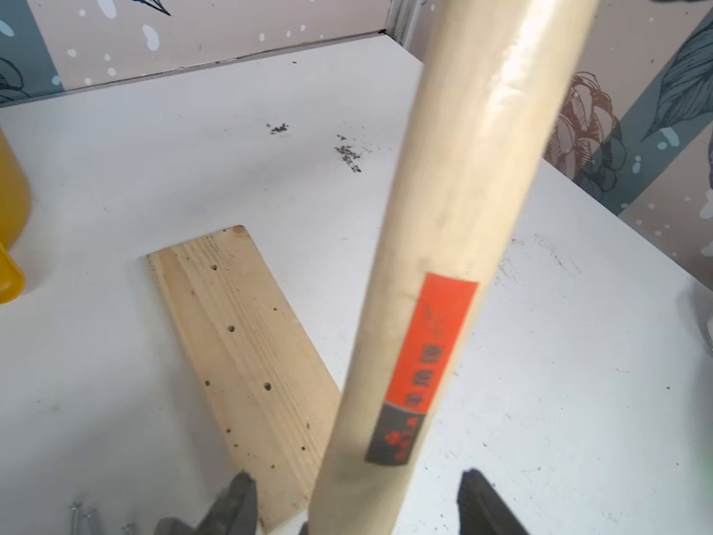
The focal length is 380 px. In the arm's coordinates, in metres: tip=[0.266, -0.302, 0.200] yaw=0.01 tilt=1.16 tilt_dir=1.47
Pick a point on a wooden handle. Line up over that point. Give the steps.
Wooden handle: at (509, 37)
Spot straight below the gripper: (341, 501)
Gap right in the image: about 0.013 m
Gap up in the image: about 0.061 m
Image right, in the arm's axes = (cos(yaw), sin(yaw)) = (cos(0.01), sin(0.01)) = (1.000, 0.010)
Image up, in the arm's axes = (-sin(yaw), cos(yaw)) = (-0.010, 1.000)
Move = gap right * image right + gap up * image up = 0.013 * (1.000, 0.010) + 0.061 * (-0.010, 1.000) = (0.012, 0.061) m
Goal = tip + move = (0.266, -0.302) + (0.012, 0.061) = (0.278, -0.241) m
Length of the move = sqrt(0.012^2 + 0.061^2) = 0.062 m
Lined up before moving (within 0.02 m)? 0.062 >= 0.02, so no
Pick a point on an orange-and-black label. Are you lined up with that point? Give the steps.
Orange-and-black label: at (445, 296)
Spot straight below the gripper: (341, 501)
Gap right in the image: about 0.015 m
Gap up in the image: about 0.035 m
Image right, in the arm's axes = (cos(yaw), sin(yaw)) = (cos(0.01), sin(0.01)) = (1.000, 0.010)
Image up, in the arm's axes = (-sin(yaw), cos(yaw)) = (-0.010, 1.000)
Move = gap right * image right + gap up * image up = 0.015 * (1.000, 0.010) + 0.035 * (-0.010, 1.000) = (0.015, 0.035) m
Goal = tip + move = (0.266, -0.302) + (0.015, 0.035) = (0.281, -0.267) m
Length of the move = sqrt(0.015^2 + 0.035^2) = 0.038 m
Lined up (within 0.02 m)? 0.038 >= 0.02, so no
